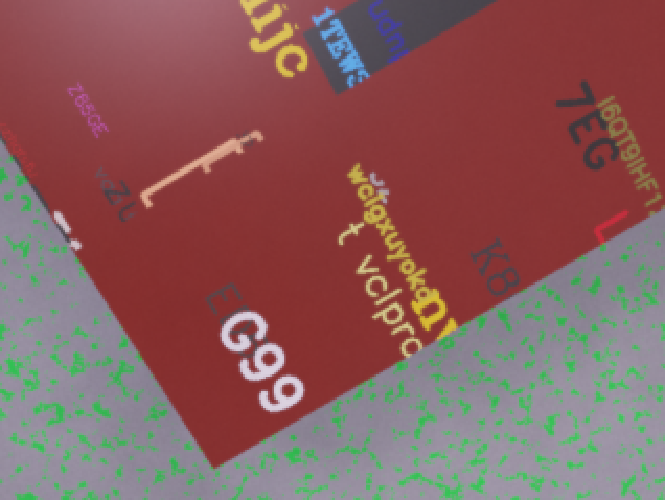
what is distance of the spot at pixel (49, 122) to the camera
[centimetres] 16.5 cm
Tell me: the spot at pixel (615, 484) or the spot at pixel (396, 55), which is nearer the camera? The spot at pixel (396, 55)
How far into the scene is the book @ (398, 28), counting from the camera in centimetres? 17.0 cm
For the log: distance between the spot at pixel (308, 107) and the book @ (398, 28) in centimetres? 2.2 cm
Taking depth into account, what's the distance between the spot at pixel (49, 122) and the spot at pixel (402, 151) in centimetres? 6.5 cm
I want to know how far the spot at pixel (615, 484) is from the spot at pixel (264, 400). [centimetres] 9.4 cm
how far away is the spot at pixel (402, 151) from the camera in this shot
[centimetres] 17.4 cm
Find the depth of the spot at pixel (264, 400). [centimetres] 17.9 cm
